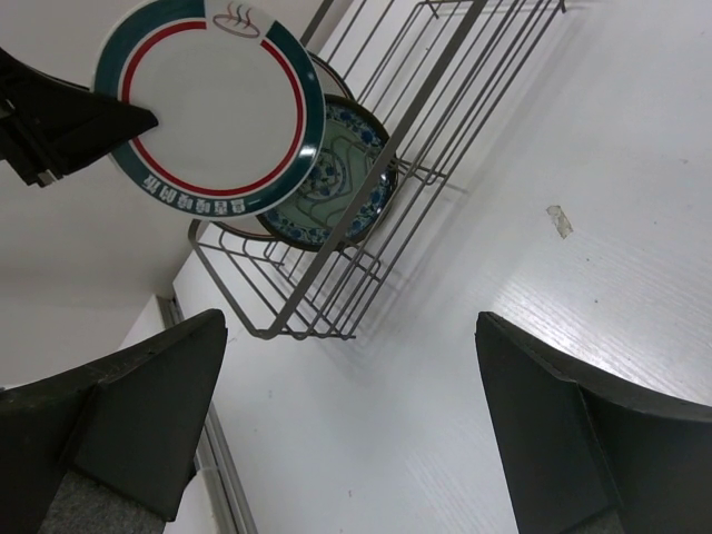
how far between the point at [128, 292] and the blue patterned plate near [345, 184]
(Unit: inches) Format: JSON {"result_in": 21.0}
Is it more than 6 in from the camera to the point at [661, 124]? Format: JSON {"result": true}
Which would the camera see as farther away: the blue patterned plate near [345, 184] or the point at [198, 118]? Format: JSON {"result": "blue patterned plate near [345, 184]"}
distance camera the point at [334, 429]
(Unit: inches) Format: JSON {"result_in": 15.4}
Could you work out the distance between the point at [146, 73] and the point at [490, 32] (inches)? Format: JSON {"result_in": 13.3}
